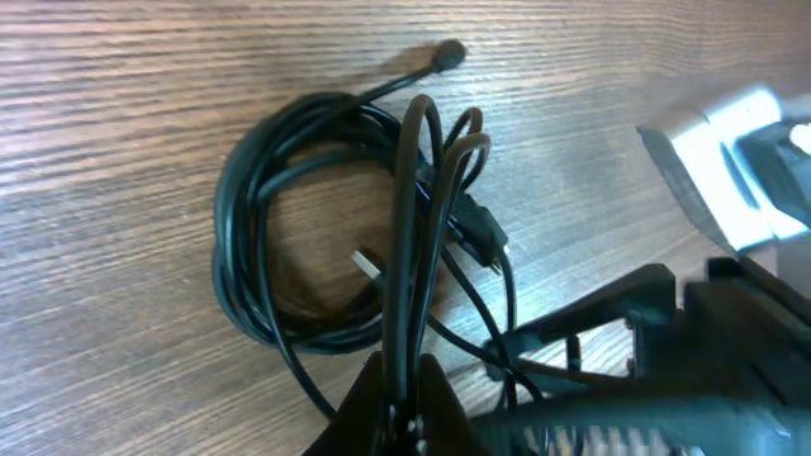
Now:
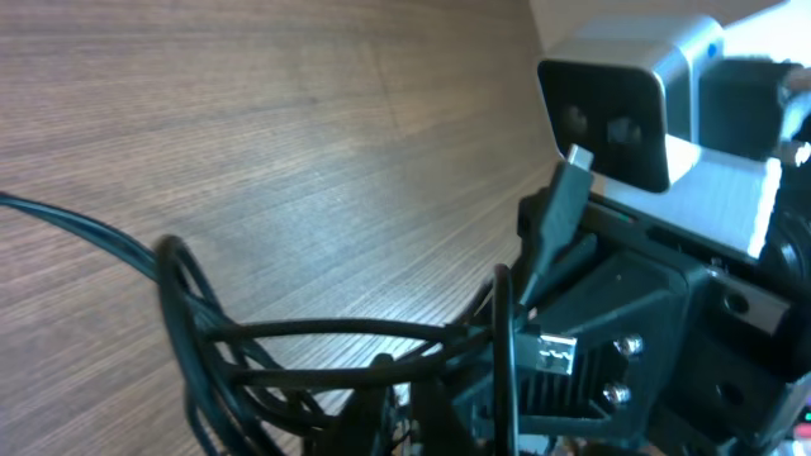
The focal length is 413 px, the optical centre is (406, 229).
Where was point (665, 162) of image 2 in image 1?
moved
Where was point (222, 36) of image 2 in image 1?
out of view
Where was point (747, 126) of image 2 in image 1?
moved
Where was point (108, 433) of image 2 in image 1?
[292, 407]
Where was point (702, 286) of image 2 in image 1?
moved
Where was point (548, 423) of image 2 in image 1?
moved
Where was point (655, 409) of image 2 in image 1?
moved
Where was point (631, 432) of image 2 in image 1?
moved
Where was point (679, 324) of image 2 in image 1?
moved
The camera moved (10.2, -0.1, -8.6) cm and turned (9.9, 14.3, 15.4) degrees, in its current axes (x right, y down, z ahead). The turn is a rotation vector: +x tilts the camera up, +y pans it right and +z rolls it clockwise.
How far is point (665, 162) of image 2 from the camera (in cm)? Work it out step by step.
Same point in image 1: it moved, so can't triangulate
Depth by eye ≈ 10.9 cm
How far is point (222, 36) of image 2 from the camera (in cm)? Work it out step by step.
Same point in image 1: out of view, so can't triangulate
Depth by eye ≈ 29.6 cm
